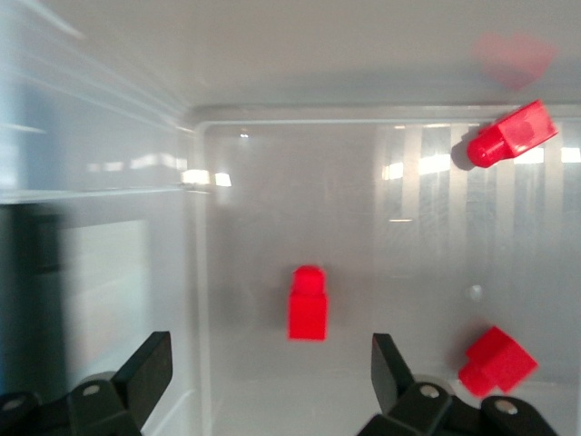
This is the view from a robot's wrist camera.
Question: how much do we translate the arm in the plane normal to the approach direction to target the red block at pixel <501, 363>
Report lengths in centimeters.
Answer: right: 18.2 cm / down: 6.6 cm

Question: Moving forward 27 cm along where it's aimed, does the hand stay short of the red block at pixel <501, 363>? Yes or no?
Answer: no

